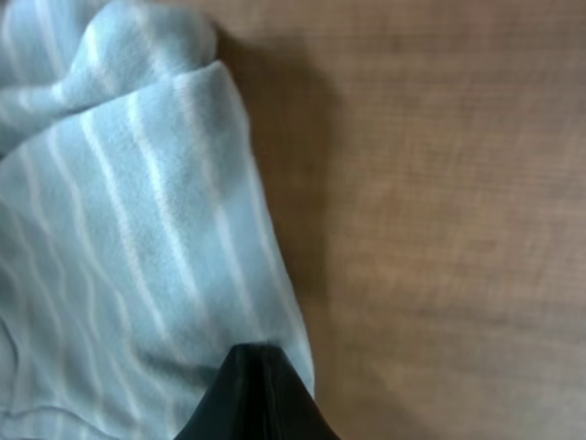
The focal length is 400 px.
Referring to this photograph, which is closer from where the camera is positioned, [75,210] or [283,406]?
[283,406]

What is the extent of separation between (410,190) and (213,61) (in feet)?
0.182

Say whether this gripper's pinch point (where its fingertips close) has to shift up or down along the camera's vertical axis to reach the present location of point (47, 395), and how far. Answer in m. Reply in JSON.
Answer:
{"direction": "down", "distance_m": 0.024}

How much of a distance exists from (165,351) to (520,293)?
9.0cm

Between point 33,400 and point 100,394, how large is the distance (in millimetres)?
31

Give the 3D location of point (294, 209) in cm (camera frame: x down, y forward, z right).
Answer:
(-0.3, 10.2, 0.0)

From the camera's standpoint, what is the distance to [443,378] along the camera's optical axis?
10.3 centimetres

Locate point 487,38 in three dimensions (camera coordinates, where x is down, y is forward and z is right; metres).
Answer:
(-0.038, 0.086, 0.041)

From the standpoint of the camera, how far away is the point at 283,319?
98mm

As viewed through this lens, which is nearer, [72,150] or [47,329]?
[72,150]

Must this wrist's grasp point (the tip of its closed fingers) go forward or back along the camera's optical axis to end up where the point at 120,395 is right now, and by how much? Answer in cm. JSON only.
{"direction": "forward", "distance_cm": 2.2}

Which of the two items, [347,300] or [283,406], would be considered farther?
[347,300]

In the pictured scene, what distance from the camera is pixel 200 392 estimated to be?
4.20 inches

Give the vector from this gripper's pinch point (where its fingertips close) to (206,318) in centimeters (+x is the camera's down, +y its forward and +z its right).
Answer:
(-1.0, 0.4, -1.4)

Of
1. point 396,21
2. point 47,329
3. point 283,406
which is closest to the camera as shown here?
point 283,406

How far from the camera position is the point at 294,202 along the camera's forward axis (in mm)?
102

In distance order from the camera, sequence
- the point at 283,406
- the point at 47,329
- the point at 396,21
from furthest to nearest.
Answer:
the point at 47,329 → the point at 396,21 → the point at 283,406

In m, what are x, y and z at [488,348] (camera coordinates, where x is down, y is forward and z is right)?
(0.031, 0.099, 0.047)

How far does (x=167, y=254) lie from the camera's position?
0.097 metres

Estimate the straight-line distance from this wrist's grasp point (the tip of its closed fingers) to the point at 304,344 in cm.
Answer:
1.3

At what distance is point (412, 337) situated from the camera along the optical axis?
10.3cm

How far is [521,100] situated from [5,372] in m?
0.174

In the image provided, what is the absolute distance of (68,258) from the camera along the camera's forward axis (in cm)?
11.1

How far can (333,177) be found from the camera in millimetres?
99

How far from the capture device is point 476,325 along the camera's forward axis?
9.9 centimetres

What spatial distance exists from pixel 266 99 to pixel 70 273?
0.251 feet
